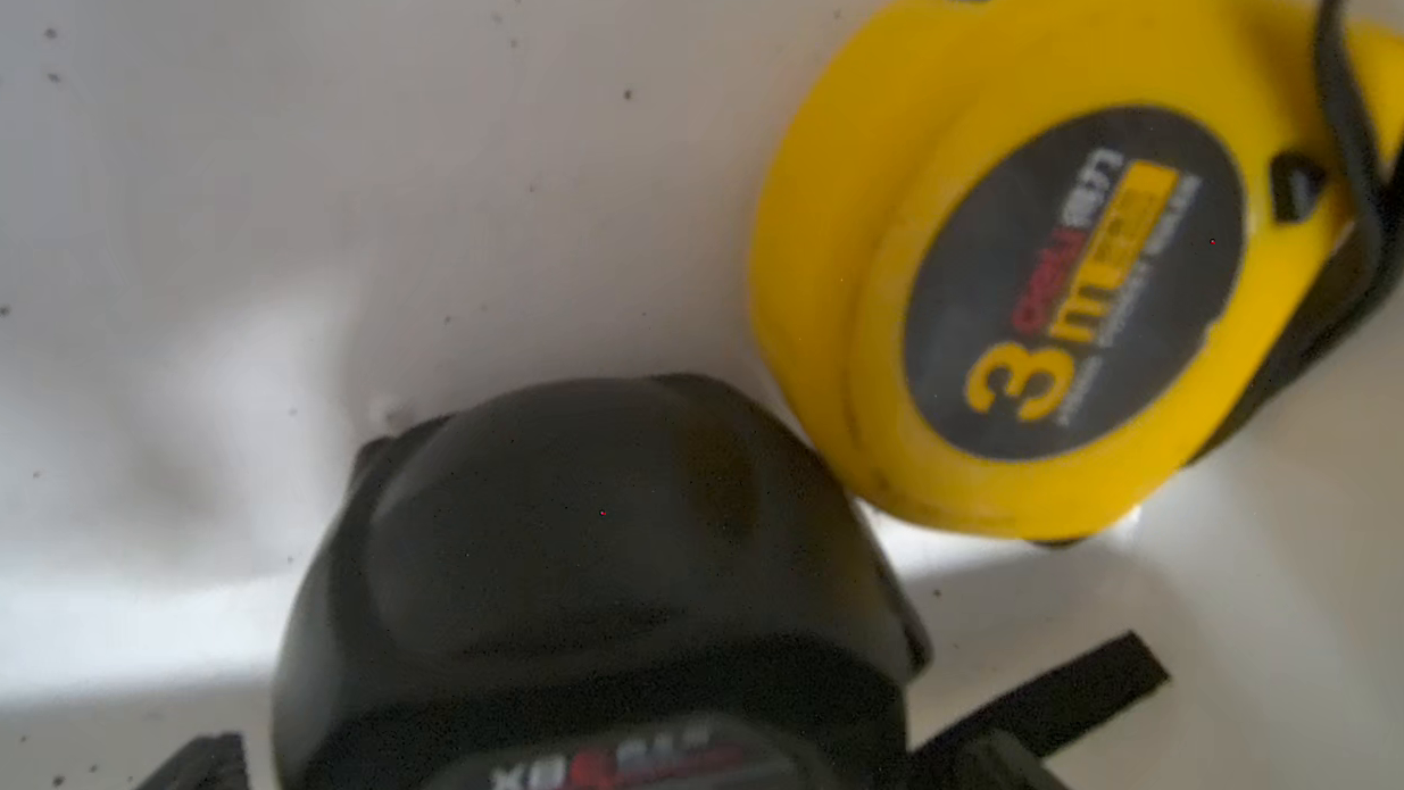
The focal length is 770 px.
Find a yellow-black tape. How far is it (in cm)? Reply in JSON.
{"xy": [1051, 214], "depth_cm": 6.9}
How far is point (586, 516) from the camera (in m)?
0.076
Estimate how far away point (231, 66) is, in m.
0.086
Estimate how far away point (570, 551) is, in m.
0.074
